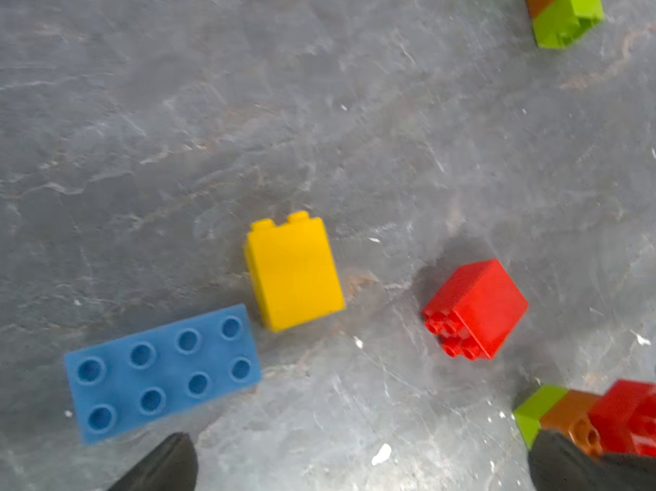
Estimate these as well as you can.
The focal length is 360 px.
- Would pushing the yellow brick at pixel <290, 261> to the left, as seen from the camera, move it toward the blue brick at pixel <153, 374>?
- yes
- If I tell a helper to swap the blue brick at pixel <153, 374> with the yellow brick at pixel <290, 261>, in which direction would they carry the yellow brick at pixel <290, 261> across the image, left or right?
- left
